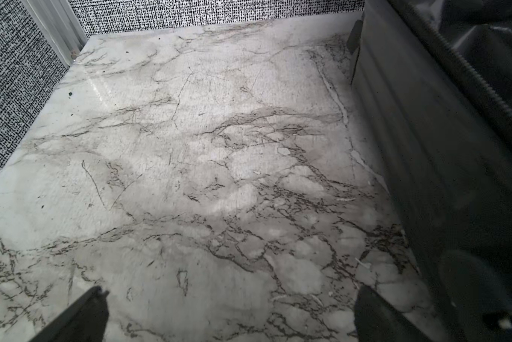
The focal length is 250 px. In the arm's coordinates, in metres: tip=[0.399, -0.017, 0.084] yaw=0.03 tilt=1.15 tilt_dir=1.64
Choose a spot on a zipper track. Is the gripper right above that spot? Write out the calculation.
Zipper track: at (511, 127)
Where the gripper would land: (236, 328)
Error right in the picture ≈ 0.102 m
Error up in the picture ≈ 0.040 m
Picture right, in the arm's axes = (cos(yaw), sin(yaw)) = (cos(0.03), sin(0.03)) = (1.000, 0.030)
Picture up, in the arm's axes = (-sin(yaw), cos(yaw)) = (-0.030, 1.000)
Move = error right × picture right + error up × picture up = 0.102 × (1.000, 0.030) + 0.040 × (-0.030, 1.000) = (0.101, 0.043) m
Target = tip + move = (0.399, -0.017) + (0.101, 0.043) = (0.500, 0.026) m
Distance to move = √(0.101² + 0.043²) = 0.110 m
Lined up (within 0.02 m)? 0.110 ≥ 0.02, so no
